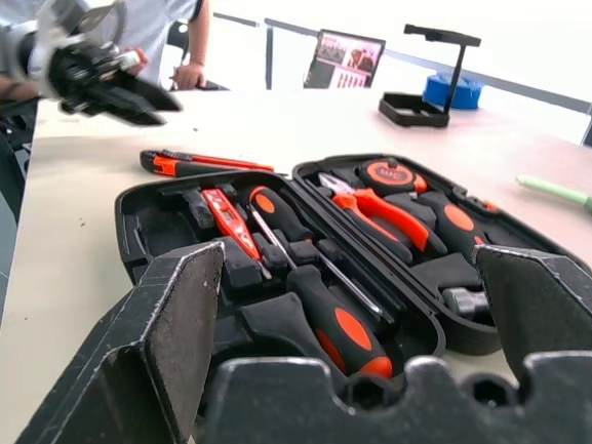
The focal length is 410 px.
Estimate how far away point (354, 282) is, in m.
0.266
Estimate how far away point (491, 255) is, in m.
0.093
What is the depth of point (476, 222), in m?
0.338
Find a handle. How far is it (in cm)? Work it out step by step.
Location: (347, 340)
Endpoints: (320, 340), (353, 315)
Span in the image = √((353 - 320)² + (340 - 315)²) = 41 px
Physical span ≈ 2.3 cm
Depth = focal length × physical span / span in the image = 410 × 2.3 / 41 = 23.0 cm
